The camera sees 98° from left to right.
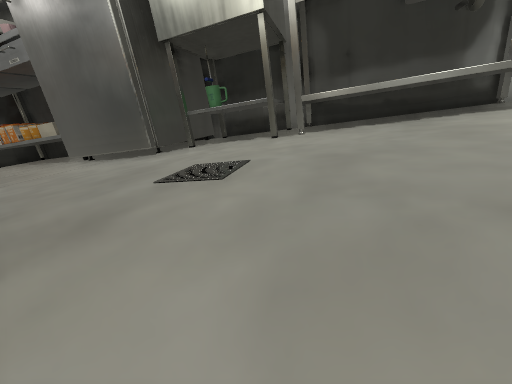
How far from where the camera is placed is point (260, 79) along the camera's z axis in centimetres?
176.6

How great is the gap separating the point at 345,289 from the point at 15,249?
41.3 cm

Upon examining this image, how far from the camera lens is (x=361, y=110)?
5.350ft

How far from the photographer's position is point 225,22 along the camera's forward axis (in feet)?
3.697

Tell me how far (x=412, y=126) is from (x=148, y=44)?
1462 mm

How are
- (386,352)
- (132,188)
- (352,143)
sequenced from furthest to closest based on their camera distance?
(352,143) > (132,188) > (386,352)

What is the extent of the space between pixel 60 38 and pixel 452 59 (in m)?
2.318

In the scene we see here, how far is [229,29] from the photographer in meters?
1.218

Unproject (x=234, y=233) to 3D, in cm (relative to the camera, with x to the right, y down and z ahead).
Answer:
(-2.5, 4.8, 25.5)

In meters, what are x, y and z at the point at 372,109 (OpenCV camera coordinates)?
(0.844, -0.598, 1.608)

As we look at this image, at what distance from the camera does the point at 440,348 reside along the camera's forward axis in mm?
111

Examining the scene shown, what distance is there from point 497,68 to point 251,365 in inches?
55.37

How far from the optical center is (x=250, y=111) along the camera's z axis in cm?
187.5

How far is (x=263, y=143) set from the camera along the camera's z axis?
109.2cm

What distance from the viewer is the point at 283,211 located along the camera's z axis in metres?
0.294

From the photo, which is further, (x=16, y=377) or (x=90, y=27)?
(x=90, y=27)

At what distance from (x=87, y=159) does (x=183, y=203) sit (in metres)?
1.810

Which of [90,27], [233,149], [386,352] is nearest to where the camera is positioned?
[386,352]

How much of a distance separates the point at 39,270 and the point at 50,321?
108 mm

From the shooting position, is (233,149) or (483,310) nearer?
(483,310)

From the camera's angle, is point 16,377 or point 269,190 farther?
point 269,190

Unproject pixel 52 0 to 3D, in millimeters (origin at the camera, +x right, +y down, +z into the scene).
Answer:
(-1067, -1004, 1164)

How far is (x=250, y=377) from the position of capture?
0.363 ft
